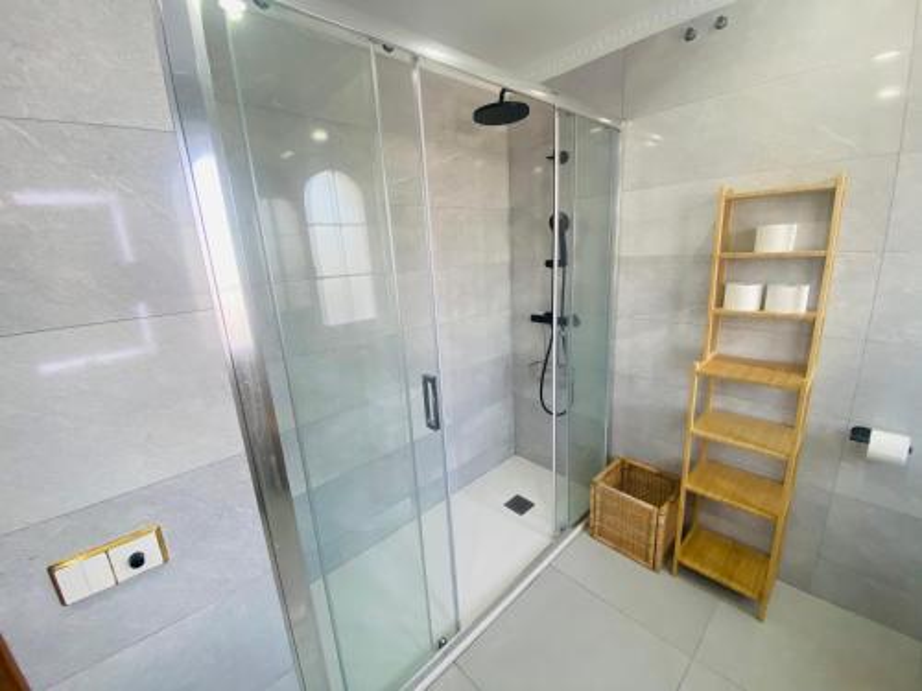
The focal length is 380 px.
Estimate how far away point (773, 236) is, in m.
1.401
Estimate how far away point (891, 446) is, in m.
1.339
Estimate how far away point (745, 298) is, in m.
1.490
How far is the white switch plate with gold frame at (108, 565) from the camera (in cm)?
67.9
